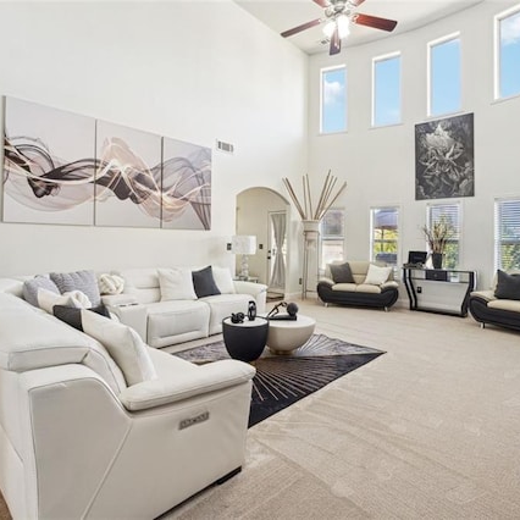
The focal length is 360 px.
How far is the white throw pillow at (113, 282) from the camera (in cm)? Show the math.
Opposite edges: (98, 284), (125, 284)
Physical size ~ 32.3 cm
Size in pixels = 125 - 98 = 27 px
Distance from the camera = focal length * physical size / size in pixels = 360 * 32.3 / 27 = 430.7 cm
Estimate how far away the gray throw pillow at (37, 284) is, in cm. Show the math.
Opposite edges: (23, 299), (52, 280)
Physical size ~ 31.2 cm
Size in pixels = sqrt((52 - 23)**2 + (299 - 280)**2) = 35 px
Distance from the camera = focal length * physical size / size in pixels = 360 * 31.2 / 35 = 320.9 cm
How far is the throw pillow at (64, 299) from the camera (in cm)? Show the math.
Opposite edges: (37, 299), (91, 303)
Physical size ~ 36.7 cm
Size in pixels = sqrt((91 - 37)**2 + (303 - 299)**2) = 54 px
Distance from the camera = focal length * physical size / size in pixels = 360 * 36.7 / 54 = 244.7 cm
